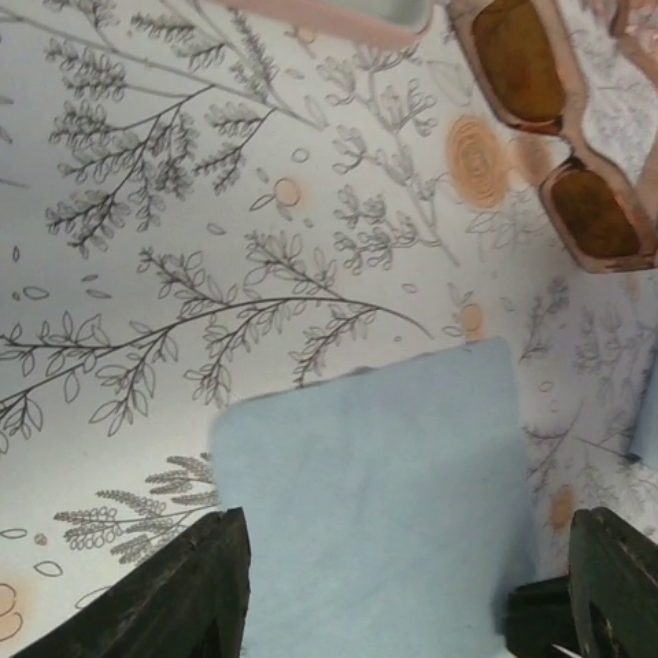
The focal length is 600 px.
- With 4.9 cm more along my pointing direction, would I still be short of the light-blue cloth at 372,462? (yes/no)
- Yes
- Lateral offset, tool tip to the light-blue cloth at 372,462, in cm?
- 1.2 cm to the left
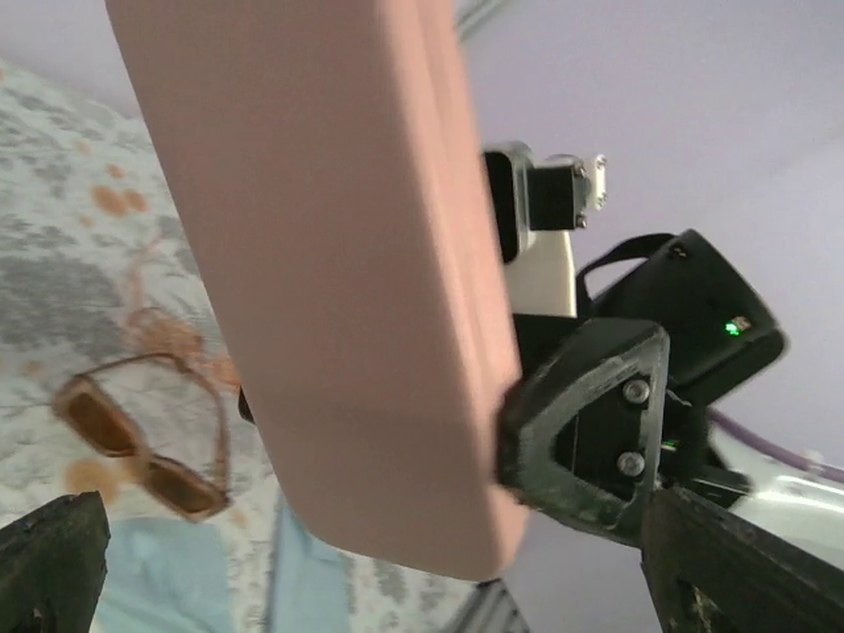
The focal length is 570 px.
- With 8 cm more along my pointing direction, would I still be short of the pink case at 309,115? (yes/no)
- No
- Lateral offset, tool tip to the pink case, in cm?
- 1.2 cm to the left
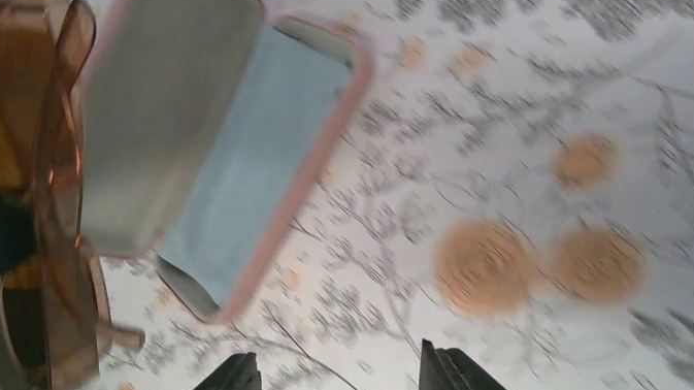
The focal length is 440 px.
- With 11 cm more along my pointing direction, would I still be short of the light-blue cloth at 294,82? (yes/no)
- Yes
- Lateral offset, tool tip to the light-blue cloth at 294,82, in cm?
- 3.2 cm to the left
